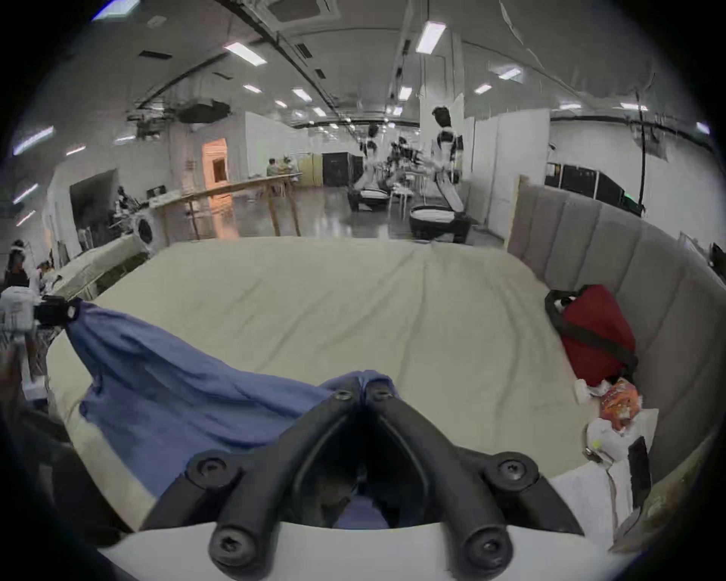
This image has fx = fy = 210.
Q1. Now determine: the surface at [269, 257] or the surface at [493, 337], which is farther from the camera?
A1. the surface at [269, 257]

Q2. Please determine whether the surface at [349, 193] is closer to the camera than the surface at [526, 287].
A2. no

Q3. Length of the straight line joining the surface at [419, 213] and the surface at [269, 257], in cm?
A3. approximately 189.5 cm

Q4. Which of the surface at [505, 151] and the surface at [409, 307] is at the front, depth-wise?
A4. the surface at [409, 307]

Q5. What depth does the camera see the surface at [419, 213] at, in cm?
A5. approximately 221.3 cm

